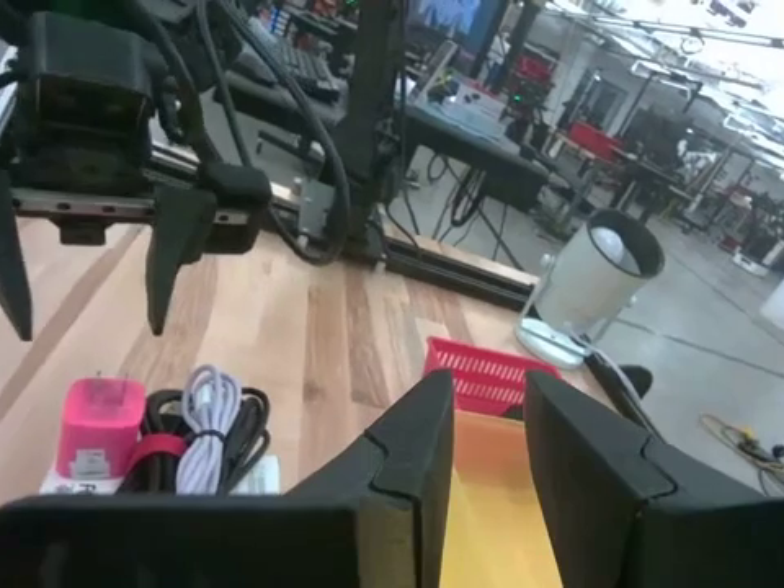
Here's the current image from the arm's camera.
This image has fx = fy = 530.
**If one sentence says the pink plug block @ (105, 400) is not left of centre and another says the pink plug block @ (105, 400) is not right of centre, which sentence is wrong, the second or the first? Format: JSON**
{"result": "the first"}

**If the gripper's shell got scuffed by the pink plug block @ (105, 400), which side, left or right in the camera's view, would the scuff most likely be on? Format: JSON**
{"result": "left"}

